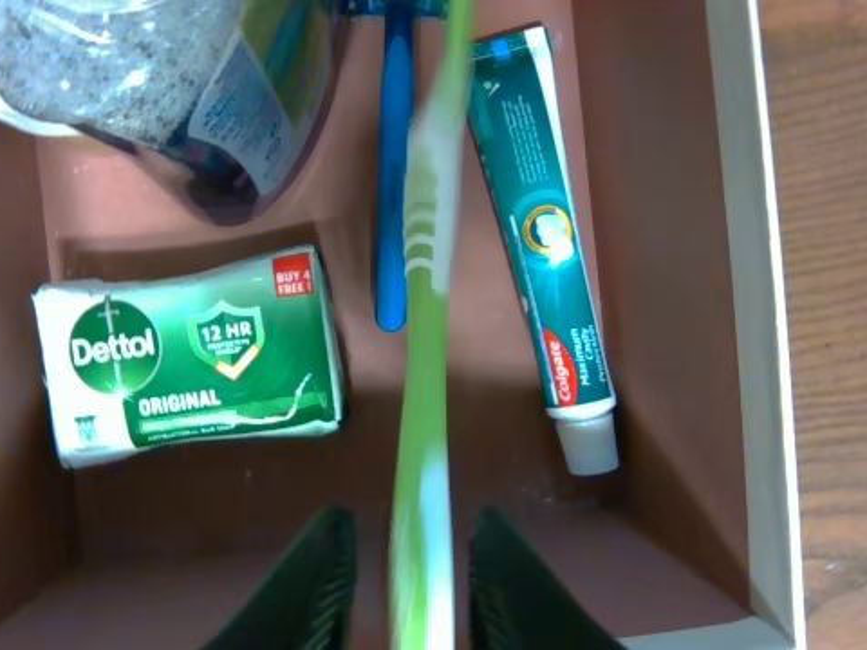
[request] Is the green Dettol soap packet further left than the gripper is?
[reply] yes
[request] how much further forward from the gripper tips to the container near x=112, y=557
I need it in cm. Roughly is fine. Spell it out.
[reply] seven centimetres
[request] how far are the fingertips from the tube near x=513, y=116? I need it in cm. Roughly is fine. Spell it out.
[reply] fourteen centimetres
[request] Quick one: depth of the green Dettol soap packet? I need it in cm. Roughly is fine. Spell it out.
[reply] seventeen centimetres
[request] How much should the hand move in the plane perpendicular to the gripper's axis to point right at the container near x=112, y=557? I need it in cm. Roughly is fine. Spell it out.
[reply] ten centimetres left, nine centimetres down
